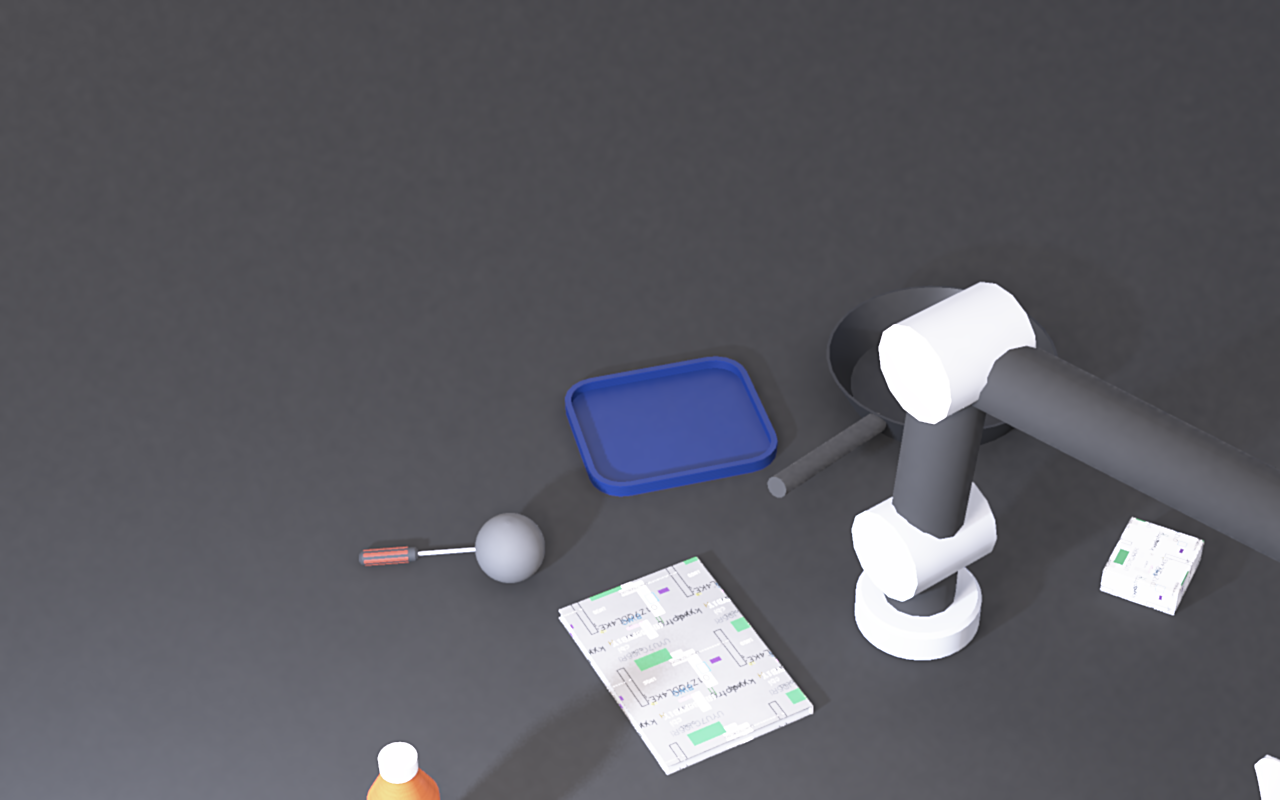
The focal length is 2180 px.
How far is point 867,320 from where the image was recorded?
233.9 cm

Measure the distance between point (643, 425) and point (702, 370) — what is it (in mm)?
108

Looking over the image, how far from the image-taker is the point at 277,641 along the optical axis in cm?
203.7

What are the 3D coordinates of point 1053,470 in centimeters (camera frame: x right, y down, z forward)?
(41.7, 7.1, 219.4)

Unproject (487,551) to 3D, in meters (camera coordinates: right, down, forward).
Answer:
(-0.144, 0.143, 2.051)

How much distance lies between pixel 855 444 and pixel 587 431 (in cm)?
28.2

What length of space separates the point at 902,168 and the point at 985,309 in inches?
33.21

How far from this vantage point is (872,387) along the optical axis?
7.521ft

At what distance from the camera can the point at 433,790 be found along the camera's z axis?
1.744 metres

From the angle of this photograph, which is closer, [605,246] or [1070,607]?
[1070,607]

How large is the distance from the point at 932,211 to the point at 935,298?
8.41 inches

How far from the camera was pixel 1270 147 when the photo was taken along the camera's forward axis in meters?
2.624

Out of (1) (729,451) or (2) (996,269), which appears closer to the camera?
(1) (729,451)

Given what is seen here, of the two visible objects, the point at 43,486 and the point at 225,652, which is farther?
the point at 43,486

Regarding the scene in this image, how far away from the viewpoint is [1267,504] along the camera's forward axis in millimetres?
1771

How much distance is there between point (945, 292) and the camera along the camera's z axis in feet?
7.724

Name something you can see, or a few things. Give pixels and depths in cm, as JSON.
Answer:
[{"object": "tray", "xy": [669, 426], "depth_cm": 225.3}, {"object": "ball", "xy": [510, 547], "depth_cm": 204.5}]

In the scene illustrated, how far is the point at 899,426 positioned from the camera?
219.1 cm
